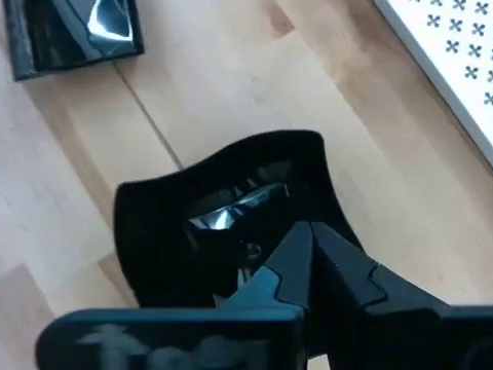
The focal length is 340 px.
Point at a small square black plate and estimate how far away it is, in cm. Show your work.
Position in the image: (68, 34)
Endpoints: (9, 40), (137, 20)
Size in pixels = √((137 - 9)² + (40 - 20)²) = 130 px
Actual size ≈ 6.0 cm
Depth = focal length × actual size / size in pixels = 340 × 6.0 / 130 = 15.7 cm
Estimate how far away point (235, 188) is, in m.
0.15
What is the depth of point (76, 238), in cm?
16.2
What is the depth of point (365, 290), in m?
0.06
